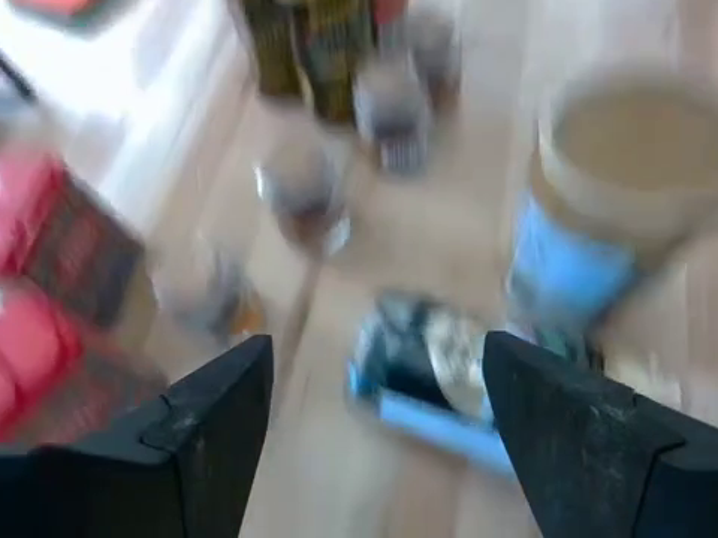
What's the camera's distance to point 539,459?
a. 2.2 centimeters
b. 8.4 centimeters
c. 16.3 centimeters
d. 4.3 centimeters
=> b. 8.4 centimeters
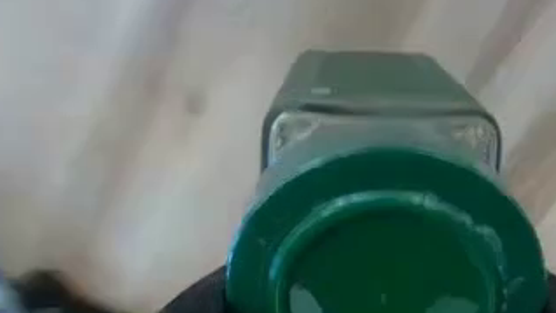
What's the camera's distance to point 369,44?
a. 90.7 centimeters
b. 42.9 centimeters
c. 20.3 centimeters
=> c. 20.3 centimeters
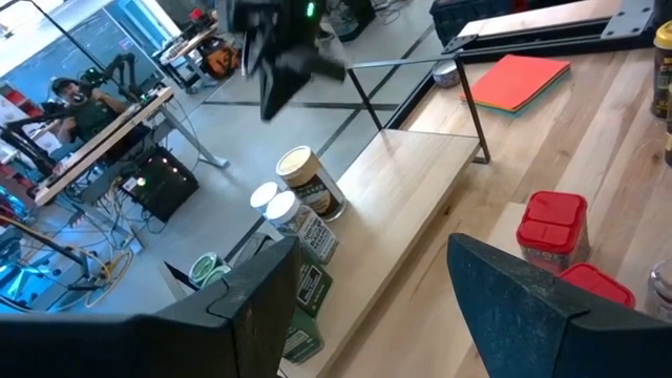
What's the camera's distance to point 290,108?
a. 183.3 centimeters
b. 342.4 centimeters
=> b. 342.4 centimeters
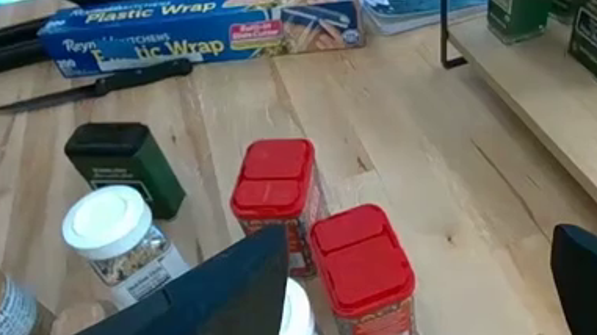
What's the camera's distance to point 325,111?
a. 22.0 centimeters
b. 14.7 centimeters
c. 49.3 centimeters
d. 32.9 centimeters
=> c. 49.3 centimeters
